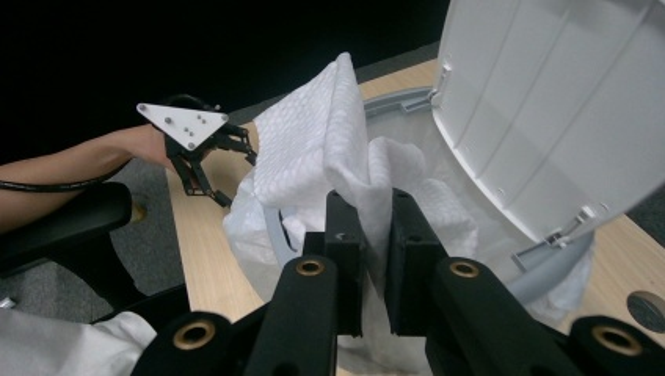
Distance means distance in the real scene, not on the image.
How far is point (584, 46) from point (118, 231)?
1499mm

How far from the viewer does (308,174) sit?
112 millimetres

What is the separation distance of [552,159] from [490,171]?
0.179 feet

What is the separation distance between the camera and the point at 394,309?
80mm

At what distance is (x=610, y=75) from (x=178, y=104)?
417mm

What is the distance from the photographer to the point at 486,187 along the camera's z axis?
257 millimetres

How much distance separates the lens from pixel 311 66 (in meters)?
1.466

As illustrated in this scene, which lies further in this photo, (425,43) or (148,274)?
(425,43)

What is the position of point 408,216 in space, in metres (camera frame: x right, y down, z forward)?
(0.020, 0.007, 0.087)

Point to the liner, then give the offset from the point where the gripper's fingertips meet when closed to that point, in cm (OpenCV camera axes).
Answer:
[253, 227], offset (-6.4, 2.1, 12.5)

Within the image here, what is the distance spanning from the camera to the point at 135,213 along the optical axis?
129.1cm

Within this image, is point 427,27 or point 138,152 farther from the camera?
point 427,27

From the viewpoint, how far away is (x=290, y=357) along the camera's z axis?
49mm

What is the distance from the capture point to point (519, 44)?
0.661 ft

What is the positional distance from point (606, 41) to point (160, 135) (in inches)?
18.36

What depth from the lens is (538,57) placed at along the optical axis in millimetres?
192

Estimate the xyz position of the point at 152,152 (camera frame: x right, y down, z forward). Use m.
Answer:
(-0.242, -0.047, 0.459)

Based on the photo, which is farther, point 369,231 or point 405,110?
point 405,110
